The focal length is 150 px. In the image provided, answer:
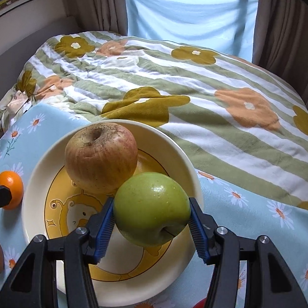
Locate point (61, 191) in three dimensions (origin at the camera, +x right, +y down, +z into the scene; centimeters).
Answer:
(-11.6, 4.6, 16.1)

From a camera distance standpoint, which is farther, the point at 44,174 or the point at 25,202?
the point at 44,174

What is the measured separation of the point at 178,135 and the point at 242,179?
218mm

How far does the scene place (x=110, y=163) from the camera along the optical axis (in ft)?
0.378

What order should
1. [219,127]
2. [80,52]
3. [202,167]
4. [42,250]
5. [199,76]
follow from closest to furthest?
[42,250] < [202,167] < [219,127] < [199,76] < [80,52]

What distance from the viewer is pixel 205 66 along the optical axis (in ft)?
2.106

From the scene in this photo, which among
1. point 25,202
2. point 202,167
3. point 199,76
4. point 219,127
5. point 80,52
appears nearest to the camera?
point 25,202

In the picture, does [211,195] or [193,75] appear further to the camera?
[193,75]

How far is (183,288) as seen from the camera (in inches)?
4.15

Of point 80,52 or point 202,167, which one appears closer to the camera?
point 202,167

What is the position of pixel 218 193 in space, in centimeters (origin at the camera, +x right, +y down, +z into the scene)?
(7.6, 4.5, 16.2)

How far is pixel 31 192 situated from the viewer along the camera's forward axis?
0.137 meters

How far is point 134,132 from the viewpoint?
0.174 meters

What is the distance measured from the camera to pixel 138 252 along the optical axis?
0.408 ft

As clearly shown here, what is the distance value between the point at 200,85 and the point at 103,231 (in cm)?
63.4

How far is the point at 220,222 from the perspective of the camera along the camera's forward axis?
0.141 m

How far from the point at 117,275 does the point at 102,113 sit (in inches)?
20.60

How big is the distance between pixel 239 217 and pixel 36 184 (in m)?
0.246

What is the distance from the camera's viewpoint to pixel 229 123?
43.9 cm

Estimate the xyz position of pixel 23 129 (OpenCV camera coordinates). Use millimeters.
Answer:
(-295, -60, 247)

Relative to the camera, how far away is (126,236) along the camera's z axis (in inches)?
3.53

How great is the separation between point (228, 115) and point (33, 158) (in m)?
0.523

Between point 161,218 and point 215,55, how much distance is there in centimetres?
92.1
